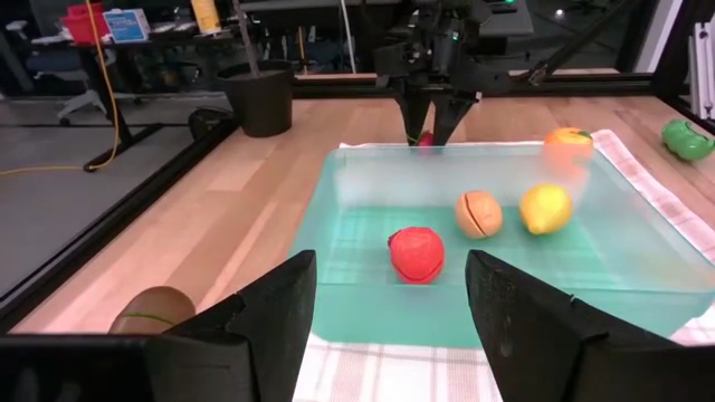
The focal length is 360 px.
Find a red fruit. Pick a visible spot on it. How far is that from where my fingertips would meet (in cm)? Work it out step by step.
Where the fingertips would meet: pixel (394, 268), depth ≈ 11.0 cm
Red fruit: pixel (416, 254), depth ≈ 27.4 cm
Ahead = object depth − fingertip depth = 27.4 − 11.0 = 16.4 cm
Right of the fingertips ≈ 3.2 cm
Down from the fingertips ≈ 1.8 cm
Distance = √(ahead² + right² + down²) = √(16.4² + 3.2² + 1.8²) = 16.8 cm
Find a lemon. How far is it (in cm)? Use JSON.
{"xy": [546, 209], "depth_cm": 31.5}
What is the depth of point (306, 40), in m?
2.347
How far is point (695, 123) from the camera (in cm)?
53.5
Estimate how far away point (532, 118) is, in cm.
57.8
